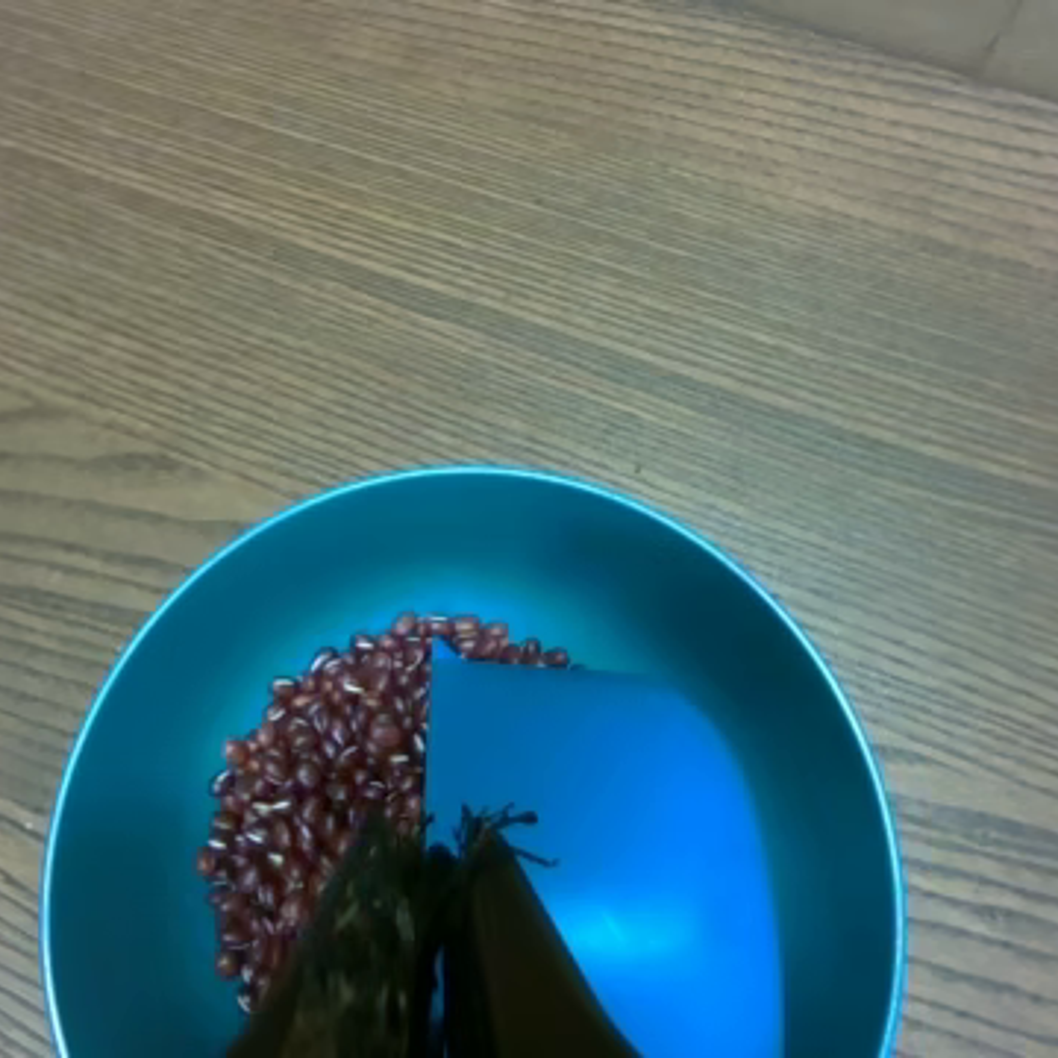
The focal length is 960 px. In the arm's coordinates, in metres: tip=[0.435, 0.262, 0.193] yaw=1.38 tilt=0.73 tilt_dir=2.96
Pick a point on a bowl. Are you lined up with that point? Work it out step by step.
Bowl: at (530, 548)
Where the gripper would land, going straight down: (461, 837)
Error right in the image ≈ 0.016 m
Error up in the image ≈ 0.068 m
Image right, in the arm's axes = (cos(yaw), sin(yaw)) = (cos(1.38), sin(1.38)) = (0.190, 0.982)
Image up, in the arm's axes = (-sin(yaw), cos(yaw)) = (-0.982, 0.190)
Move = error right × image right + error up × image up = 0.016 × (0.190, 0.982) + 0.068 × (-0.982, 0.190) = (-0.064, 0.029) m
New position = tip + move = (0.435, 0.262) + (-0.064, 0.029) = (0.371, 0.291) m
Length of the move = √((-0.064)² + 0.029²) = 0.070 m
Lined up (within 0.02 m)? 0.070 ≥ 0.02, so no
